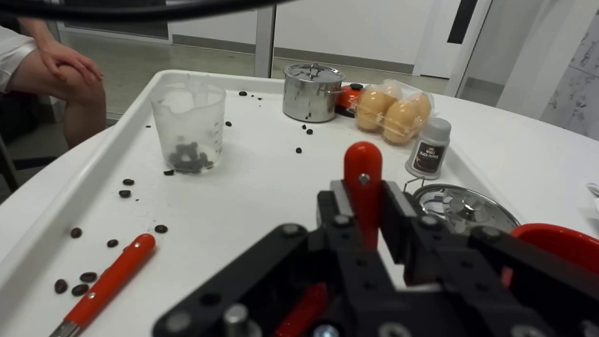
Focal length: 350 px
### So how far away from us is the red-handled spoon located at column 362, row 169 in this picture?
approx. 16.3 cm

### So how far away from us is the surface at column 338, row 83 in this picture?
approx. 52.9 cm

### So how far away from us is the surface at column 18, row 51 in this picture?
approx. 97.3 cm

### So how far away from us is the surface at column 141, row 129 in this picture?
approx. 46.3 cm

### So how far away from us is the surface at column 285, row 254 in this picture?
approx. 10.7 cm

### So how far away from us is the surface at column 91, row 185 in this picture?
approx. 34.4 cm

